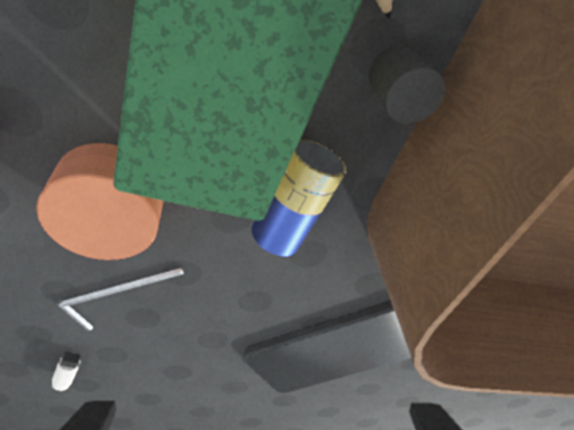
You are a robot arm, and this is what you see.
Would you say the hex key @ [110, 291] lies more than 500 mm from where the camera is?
No.
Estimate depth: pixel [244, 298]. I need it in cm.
Depth: 25.4 cm.
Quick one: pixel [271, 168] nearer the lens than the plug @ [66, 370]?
Yes.
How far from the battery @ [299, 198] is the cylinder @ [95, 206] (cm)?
About 8.5 cm apart.
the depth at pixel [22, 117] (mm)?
160 mm or so.
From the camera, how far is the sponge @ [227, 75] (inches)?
Estimated at 4.8 in.
